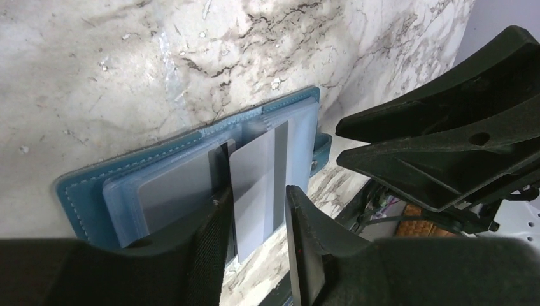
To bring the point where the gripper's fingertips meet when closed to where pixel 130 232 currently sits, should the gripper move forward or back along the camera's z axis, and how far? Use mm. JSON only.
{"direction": "back", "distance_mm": 37}

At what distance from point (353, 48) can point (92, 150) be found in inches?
7.56

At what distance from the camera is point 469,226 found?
0.372 meters

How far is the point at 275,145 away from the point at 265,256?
0.124 metres

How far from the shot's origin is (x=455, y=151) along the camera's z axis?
0.156 metres

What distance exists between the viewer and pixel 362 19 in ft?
0.682

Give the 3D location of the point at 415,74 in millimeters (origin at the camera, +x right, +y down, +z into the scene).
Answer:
(196, -112, 376)

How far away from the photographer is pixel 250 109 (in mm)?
153

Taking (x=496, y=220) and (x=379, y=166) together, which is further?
(x=496, y=220)

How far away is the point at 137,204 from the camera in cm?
10.9

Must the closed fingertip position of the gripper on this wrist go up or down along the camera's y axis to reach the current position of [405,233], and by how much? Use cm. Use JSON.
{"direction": "down", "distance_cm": 20.9}

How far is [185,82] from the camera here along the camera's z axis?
0.117 metres

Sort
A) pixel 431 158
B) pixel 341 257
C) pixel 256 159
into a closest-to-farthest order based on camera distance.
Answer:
pixel 341 257
pixel 256 159
pixel 431 158

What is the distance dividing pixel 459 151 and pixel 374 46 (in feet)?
0.408

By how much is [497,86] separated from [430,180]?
2.83 inches

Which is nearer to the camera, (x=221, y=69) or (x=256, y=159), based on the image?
(x=221, y=69)

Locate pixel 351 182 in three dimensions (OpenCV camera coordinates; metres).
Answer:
(0.097, 0.032, 0.340)

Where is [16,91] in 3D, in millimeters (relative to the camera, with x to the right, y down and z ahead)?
(-73, -18, 77)

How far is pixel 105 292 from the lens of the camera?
4.2 centimetres

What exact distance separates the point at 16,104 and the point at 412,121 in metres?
0.215

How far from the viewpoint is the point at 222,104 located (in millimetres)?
137

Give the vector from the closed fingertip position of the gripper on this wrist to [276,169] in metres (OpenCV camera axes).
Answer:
(0.009, -0.010, 0.022)

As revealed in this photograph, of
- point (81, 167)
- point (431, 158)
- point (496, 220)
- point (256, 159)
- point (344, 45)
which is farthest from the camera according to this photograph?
point (496, 220)

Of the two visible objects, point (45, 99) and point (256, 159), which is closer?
point (45, 99)

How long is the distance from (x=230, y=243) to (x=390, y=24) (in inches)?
9.18

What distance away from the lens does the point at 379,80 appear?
0.927 ft

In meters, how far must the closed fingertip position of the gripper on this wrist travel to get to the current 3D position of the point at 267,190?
0.024
